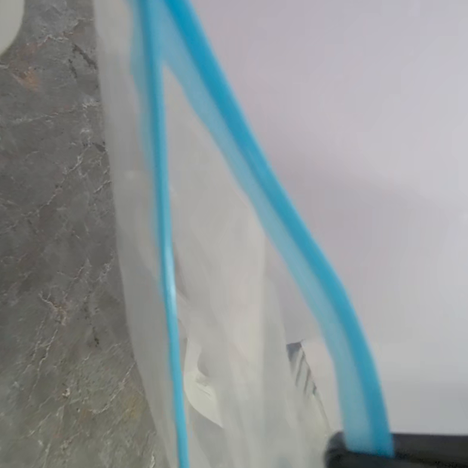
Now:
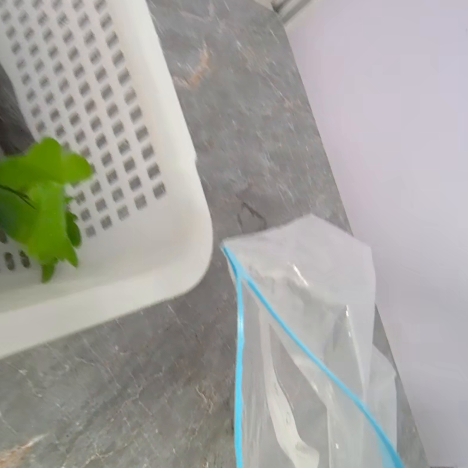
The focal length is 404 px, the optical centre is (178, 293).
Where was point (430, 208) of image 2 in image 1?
[276, 81]
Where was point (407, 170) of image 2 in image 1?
[253, 37]
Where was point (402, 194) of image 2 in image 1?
[249, 66]
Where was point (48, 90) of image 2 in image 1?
out of view
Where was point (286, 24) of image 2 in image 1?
out of view
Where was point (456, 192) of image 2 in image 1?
[300, 61]
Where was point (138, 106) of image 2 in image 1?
out of view
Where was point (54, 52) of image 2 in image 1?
out of view
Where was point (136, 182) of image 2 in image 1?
out of view
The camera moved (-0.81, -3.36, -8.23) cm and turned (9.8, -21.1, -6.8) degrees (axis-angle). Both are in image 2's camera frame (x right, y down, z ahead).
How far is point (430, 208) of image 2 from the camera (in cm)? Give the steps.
Match in image 1: (276, 81)
Lens distortion: small, but non-square pixels can throw off triangulation
Depth ≈ 55.7 cm
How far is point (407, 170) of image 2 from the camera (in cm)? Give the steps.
Match in image 1: (253, 37)
Lens distortion: small, but non-square pixels can throw off triangulation
Depth ≈ 56.7 cm
